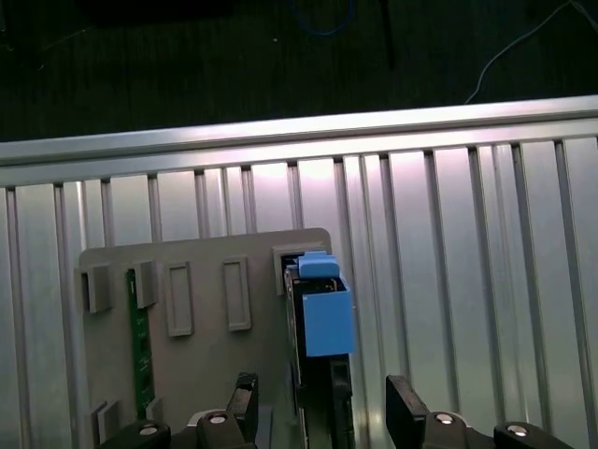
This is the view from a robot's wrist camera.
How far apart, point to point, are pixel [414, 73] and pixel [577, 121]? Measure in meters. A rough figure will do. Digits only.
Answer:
0.93
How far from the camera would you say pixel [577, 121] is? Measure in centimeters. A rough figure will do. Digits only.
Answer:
33
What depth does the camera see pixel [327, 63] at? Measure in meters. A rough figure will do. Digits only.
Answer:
1.14
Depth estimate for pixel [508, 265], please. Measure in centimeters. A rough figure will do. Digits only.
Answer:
32
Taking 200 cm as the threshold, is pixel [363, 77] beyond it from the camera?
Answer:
no
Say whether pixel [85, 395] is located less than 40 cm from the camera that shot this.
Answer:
yes
